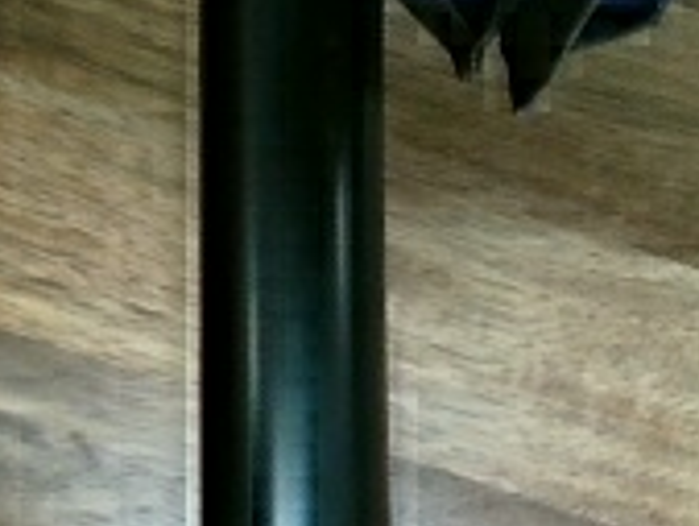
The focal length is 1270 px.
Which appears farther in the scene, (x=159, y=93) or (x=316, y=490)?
(x=159, y=93)

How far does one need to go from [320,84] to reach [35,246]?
83 mm

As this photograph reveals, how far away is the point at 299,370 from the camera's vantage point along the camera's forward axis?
0.135 m

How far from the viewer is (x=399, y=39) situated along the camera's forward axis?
213mm

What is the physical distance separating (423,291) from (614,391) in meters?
0.034

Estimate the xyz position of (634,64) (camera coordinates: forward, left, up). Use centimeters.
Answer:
(21.5, -4.7, 3.3)

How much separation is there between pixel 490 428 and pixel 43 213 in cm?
8.0

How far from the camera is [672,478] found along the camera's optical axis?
20.8cm

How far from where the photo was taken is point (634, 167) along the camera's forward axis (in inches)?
8.40

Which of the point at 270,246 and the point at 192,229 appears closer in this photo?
the point at 270,246

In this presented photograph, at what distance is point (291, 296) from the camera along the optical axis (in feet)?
0.446

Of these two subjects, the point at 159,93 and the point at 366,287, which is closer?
the point at 366,287

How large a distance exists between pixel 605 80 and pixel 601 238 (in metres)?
0.026

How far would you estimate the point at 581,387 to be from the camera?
0.208 metres

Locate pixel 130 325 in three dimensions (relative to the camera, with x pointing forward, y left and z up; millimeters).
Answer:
(204, 35, -10)

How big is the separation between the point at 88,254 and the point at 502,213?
68mm

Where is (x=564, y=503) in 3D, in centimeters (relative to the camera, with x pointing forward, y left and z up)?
(20.6, -3.4, -3.8)

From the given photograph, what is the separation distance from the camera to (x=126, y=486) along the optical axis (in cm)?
20.1

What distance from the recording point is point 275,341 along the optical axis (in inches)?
5.33

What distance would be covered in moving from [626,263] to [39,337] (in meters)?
0.096

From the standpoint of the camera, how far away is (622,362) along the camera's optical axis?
209mm
